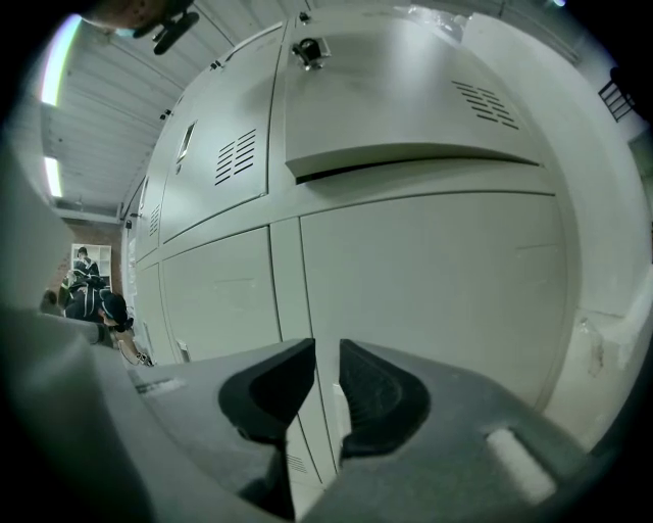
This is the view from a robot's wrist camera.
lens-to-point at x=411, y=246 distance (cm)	10.3
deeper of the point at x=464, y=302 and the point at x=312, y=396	point at x=312, y=396
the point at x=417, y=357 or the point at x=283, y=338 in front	point at x=417, y=357
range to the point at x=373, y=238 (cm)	11.1
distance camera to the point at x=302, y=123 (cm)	10.3
